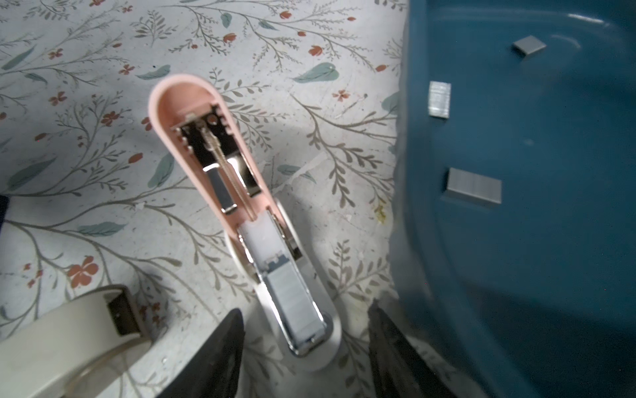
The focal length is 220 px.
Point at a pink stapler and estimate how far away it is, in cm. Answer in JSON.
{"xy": [172, 103], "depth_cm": 6.7}
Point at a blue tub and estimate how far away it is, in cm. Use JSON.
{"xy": [516, 293], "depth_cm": 9.5}
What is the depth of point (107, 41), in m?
0.20
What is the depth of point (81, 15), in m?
0.23
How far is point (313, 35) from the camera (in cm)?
18.3
